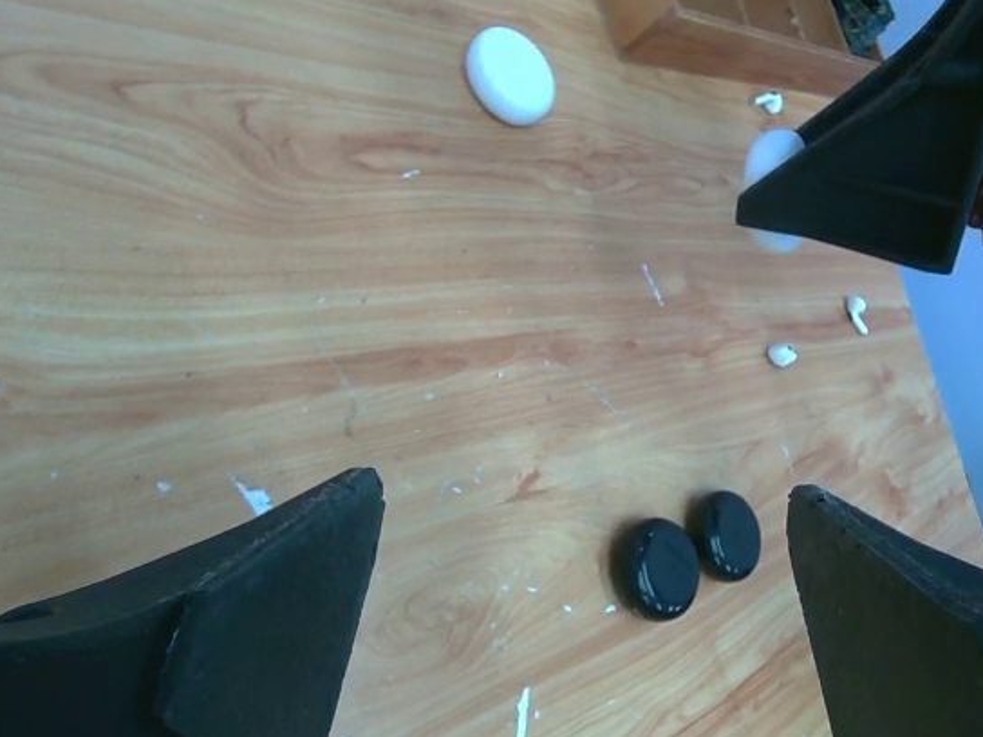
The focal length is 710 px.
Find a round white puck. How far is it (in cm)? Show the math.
Pixel: (508, 67)
Edges: (473, 39), (547, 113)
Size in pixels = √((547 - 473)² + (113 - 39)²) = 105 px
Physical size ≈ 4.9 cm
Distance from the camera = focal length × physical size / size in pixels = 710 × 4.9 / 105 = 33.1 cm
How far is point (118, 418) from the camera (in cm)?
21.6
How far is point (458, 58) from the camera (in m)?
0.352
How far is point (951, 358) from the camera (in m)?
0.745
